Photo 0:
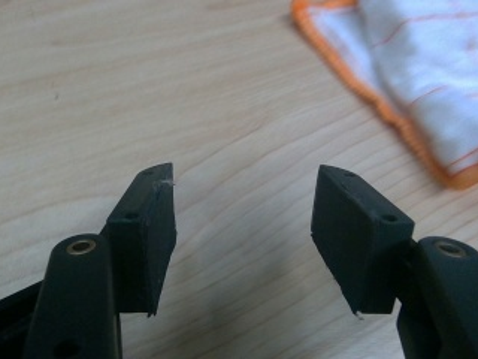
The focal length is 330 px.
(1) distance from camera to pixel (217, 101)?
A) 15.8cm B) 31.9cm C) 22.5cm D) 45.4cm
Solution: A)
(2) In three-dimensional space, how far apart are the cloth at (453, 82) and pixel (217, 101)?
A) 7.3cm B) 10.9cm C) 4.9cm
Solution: B)
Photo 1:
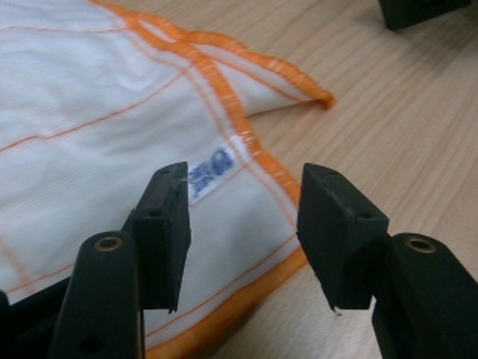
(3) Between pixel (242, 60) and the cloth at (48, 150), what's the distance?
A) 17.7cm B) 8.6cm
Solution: B)
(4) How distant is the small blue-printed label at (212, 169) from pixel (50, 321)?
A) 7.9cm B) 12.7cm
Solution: A)
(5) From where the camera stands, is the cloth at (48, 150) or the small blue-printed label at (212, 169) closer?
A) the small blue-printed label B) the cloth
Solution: B)
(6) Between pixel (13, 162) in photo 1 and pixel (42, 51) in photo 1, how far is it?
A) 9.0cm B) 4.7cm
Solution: B)
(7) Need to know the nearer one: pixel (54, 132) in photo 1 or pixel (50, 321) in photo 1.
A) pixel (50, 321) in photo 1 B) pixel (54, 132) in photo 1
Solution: A)
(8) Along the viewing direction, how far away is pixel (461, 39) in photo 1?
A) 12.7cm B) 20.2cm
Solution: B)
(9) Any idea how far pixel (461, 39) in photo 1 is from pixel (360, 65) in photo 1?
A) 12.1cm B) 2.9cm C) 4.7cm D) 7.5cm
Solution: D)
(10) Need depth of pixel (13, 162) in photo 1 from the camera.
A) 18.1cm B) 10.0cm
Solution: B)
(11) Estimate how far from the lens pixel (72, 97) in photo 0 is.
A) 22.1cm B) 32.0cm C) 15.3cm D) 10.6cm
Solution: C)
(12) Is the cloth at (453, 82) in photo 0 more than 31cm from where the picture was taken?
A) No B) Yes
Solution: A)
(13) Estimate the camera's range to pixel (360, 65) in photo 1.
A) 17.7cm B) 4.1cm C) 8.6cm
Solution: A)
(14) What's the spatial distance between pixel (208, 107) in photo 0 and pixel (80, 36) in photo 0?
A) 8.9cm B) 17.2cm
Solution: A)
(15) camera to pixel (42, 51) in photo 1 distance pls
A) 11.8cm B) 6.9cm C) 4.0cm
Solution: A)
